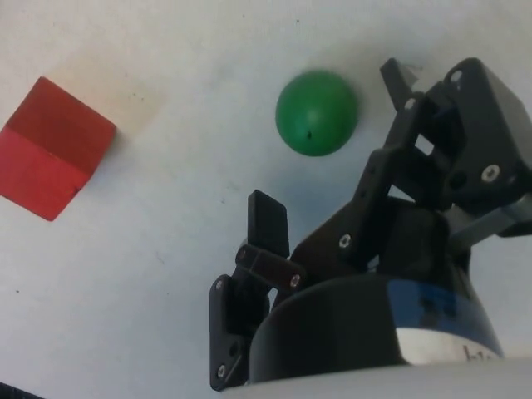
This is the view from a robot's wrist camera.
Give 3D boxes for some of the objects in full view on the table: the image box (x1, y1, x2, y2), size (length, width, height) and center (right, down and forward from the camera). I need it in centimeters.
green ball: [276, 71, 358, 156]; [4.0, 3.5, 4.2]; [2.6, -5.0, 26.6] cm

